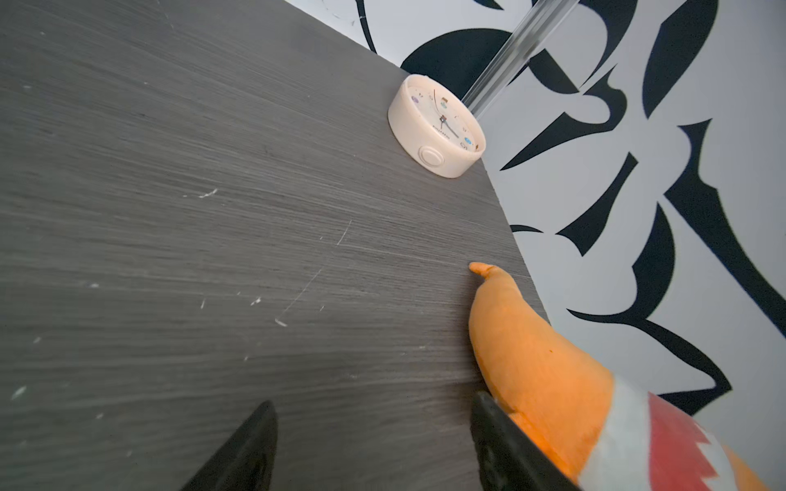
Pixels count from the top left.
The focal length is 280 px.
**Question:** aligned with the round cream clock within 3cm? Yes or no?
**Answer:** no

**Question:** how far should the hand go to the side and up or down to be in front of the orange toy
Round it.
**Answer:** right by 11cm, down by 5cm

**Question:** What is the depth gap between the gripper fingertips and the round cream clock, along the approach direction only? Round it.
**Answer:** 26cm

